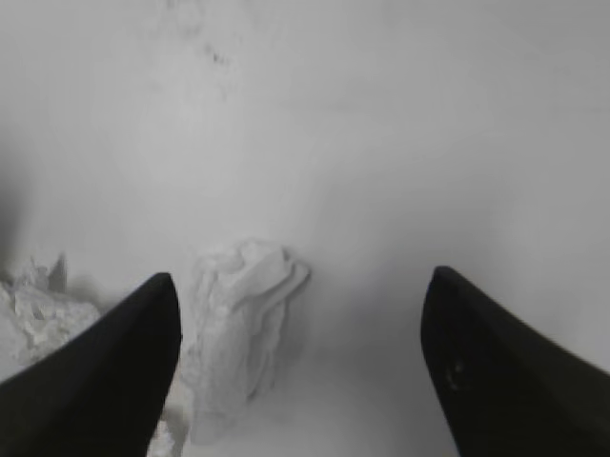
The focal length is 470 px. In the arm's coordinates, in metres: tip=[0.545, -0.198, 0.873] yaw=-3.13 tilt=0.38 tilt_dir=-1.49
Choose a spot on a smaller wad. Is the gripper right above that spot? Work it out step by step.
Smaller wad: at (239, 333)
Going straight down, the gripper lands at: (304, 264)
Gap right in the picture: about -0.025 m
Gap up in the picture: about -0.025 m
Picture right, in the arm's axes = (cos(yaw), sin(yaw)) = (cos(-3.13), sin(-3.13)) = (-1.000, -0.012)
Picture up, in the arm's axes = (-sin(yaw), cos(yaw)) = (0.012, -1.000)
Move = gap right * picture right + gap up * picture up = -0.025 * (-1.000, -0.012) + (-0.025) * (0.012, -1.000) = (0.025, 0.025) m
New position = tip + move = (0.545, -0.198) + (0.025, 0.025) = (0.570, -0.173) m
Length of the move = sqrt(0.025^2 + 0.025^2) = 0.035 m
Lined up (within 0.02 m)? 0.035 >= 0.02, so no
